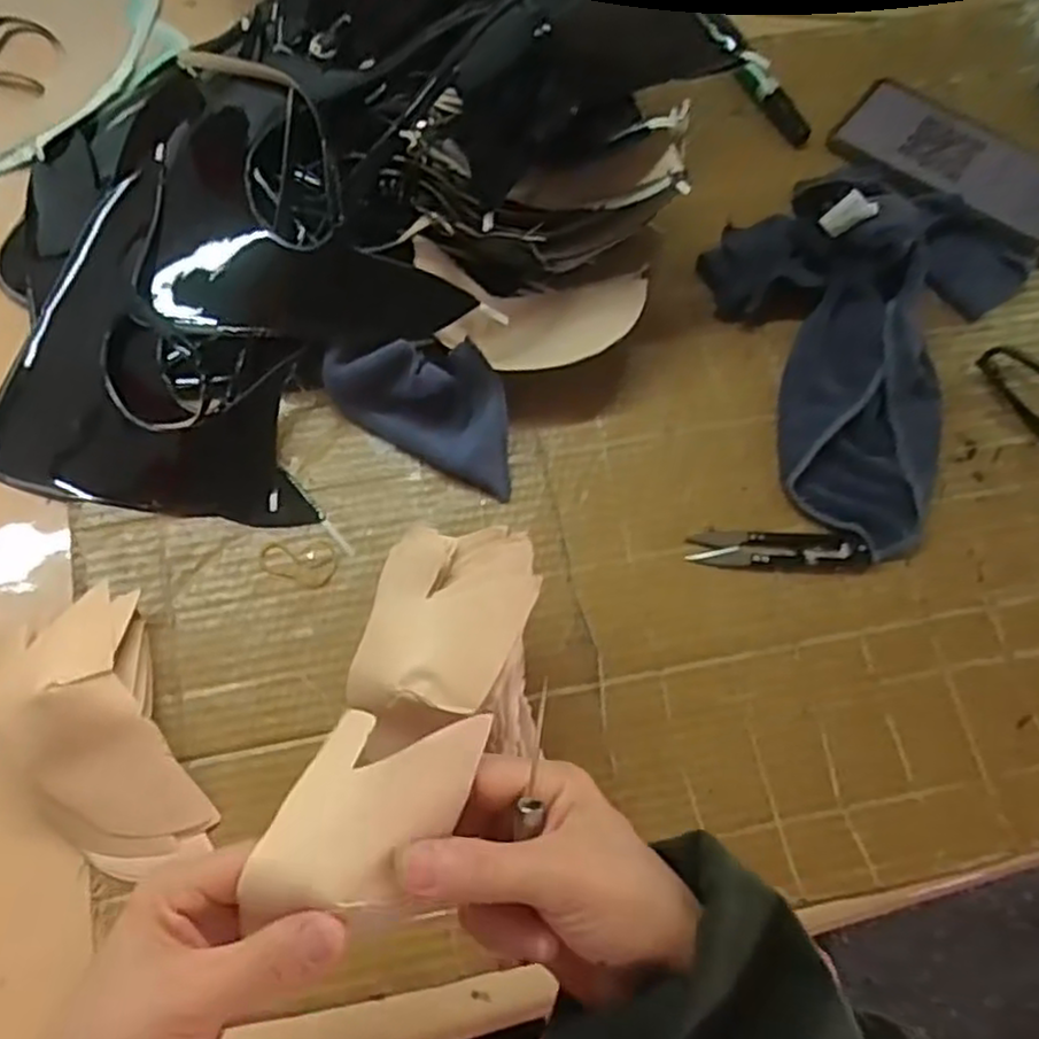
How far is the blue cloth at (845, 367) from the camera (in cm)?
50.6
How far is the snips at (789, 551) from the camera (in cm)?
48.4
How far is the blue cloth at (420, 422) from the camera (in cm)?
48.9
